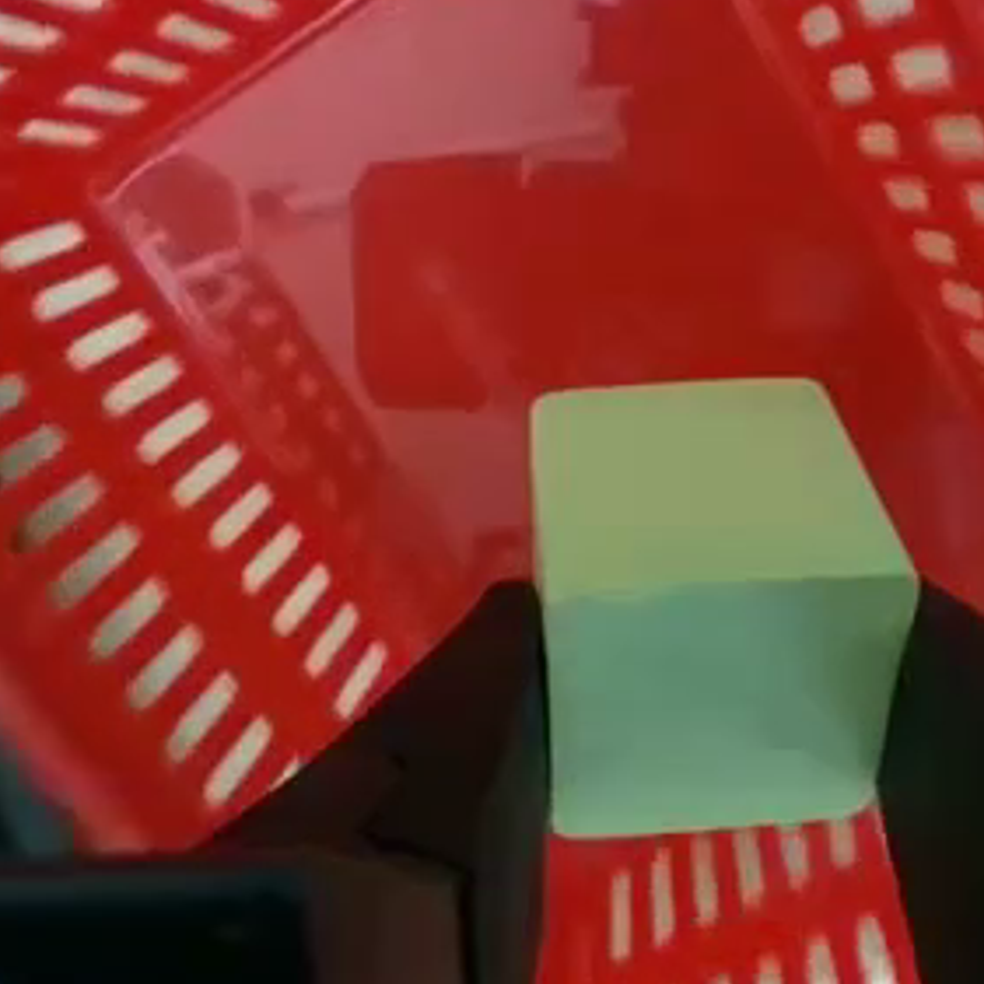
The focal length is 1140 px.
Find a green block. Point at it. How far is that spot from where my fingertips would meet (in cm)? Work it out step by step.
Where the fingertips would meet: pixel (694, 637), depth ≈ 11.0 cm
Green block: pixel (730, 590), depth ≈ 8.8 cm
Forward = object depth - fingertip depth = 8.8 - 11.0 = -2.2 cm
Right of the fingertips ≈ 0.1 cm
Down from the fingertips ≈ -0.7 cm
Straight-line distance = sqrt(forward^2 + right^2 + down^2) = sqrt((-2.2)^2 + 0.1^2 + (-0.7)^2) = 2.3 cm
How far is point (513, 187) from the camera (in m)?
0.147
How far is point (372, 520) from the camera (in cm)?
16.2
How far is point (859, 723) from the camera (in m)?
0.093
